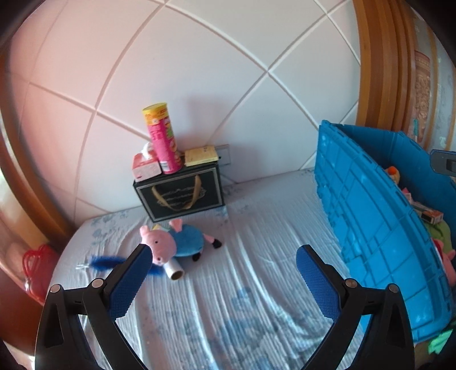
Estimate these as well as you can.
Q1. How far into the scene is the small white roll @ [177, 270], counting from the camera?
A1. 0.423 meters

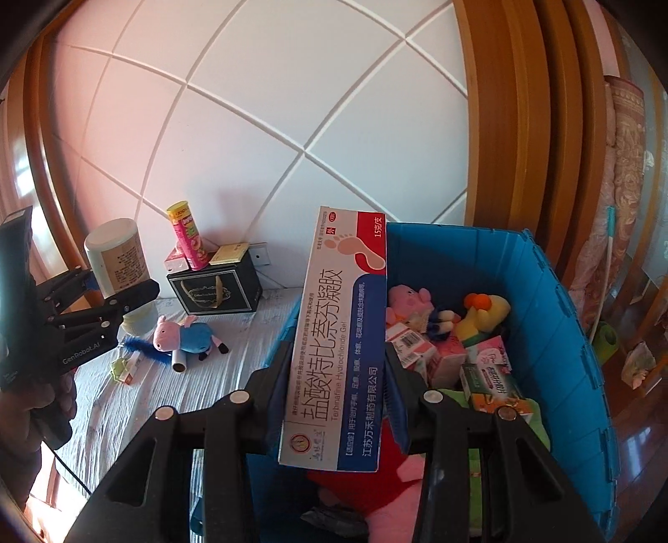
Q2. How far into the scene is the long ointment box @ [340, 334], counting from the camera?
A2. 0.107 meters

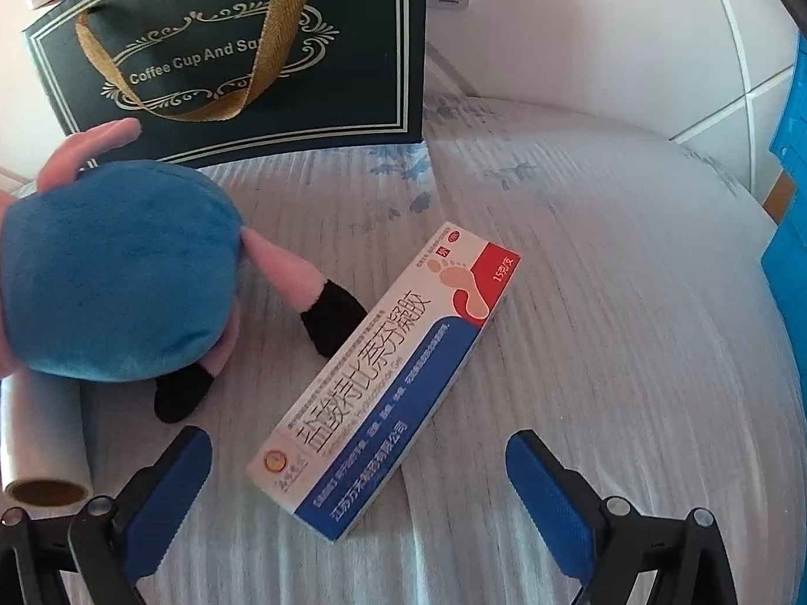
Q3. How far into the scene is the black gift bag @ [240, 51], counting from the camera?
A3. 0.164 meters

